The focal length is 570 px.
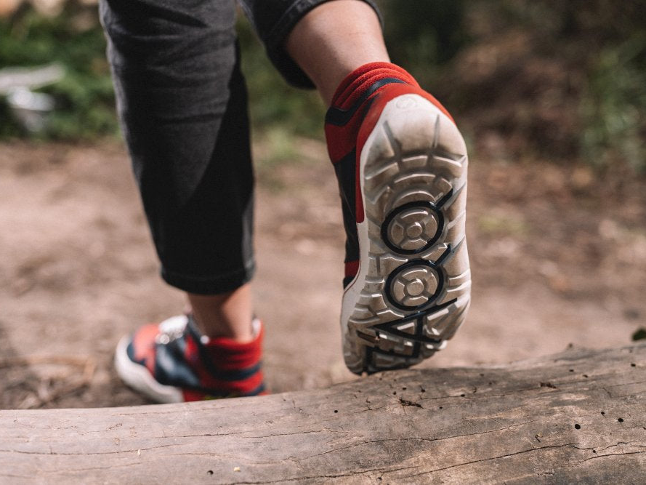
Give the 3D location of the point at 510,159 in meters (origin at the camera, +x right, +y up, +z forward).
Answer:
(1.23, 0.54, 3.76)

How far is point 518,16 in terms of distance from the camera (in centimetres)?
471

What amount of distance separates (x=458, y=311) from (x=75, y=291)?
1.51 metres

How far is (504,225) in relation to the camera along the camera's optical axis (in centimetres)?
295

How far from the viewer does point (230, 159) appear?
117cm

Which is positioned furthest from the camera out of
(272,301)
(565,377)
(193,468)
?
(272,301)

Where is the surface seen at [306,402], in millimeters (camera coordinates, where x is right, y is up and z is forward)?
(-29, -278, 992)

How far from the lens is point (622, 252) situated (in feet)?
9.00

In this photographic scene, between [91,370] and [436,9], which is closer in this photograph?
[91,370]

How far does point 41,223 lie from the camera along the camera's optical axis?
248cm

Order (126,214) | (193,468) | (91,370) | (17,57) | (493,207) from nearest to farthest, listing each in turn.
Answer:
(193,468), (91,370), (126,214), (493,207), (17,57)

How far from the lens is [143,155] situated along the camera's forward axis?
1093mm

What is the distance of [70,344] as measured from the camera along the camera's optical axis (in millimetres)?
1750

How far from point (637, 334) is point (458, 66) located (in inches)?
146

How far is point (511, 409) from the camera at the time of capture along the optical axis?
982 millimetres

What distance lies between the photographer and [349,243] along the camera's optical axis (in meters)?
1.06

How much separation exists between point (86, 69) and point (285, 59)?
131 inches

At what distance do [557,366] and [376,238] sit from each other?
1.55 feet

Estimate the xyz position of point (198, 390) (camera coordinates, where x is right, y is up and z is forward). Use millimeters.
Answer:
(-325, -388, 1488)

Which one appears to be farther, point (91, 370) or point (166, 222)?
point (91, 370)

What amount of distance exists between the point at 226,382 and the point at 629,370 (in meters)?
0.89

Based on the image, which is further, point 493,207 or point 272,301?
point 493,207

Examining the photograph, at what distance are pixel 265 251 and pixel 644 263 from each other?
175 cm
